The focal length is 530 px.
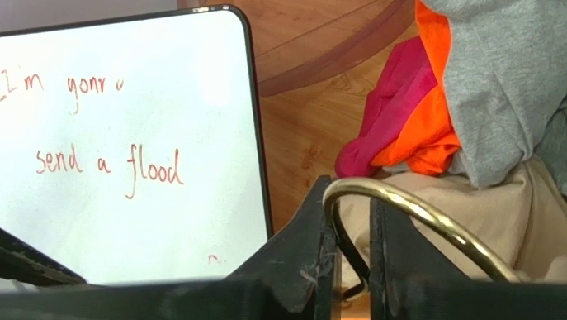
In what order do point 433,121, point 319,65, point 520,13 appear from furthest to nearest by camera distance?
point 319,65 > point 433,121 > point 520,13

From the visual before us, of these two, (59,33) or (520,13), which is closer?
(520,13)

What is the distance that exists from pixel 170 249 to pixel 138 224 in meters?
0.047

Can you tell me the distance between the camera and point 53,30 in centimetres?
60.4

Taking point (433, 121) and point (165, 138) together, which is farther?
point (165, 138)

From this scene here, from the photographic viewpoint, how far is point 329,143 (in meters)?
0.616

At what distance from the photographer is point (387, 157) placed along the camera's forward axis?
48.6 centimetres

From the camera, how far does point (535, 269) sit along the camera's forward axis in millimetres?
412

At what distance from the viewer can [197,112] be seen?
0.529 meters

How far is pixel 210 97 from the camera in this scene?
1.695 ft

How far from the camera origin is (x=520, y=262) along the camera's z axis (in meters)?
0.407

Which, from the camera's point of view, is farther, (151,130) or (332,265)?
(151,130)

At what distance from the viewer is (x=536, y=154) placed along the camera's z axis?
0.438 m

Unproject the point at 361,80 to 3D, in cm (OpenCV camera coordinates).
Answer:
(9.3, -9.5, 62.6)

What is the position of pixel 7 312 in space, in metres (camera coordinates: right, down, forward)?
(-0.017, 0.010, 0.037)

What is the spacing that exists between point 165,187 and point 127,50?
143mm

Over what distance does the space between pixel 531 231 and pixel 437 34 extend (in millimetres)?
182

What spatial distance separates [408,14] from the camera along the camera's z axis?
542mm

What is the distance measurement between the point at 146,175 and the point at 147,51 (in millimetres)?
129

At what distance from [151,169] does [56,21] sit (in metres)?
0.327

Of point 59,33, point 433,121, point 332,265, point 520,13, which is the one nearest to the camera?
point 332,265

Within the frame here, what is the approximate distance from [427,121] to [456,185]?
60 millimetres

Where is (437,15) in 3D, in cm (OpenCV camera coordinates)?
(13.6, -12.8, 45.2)
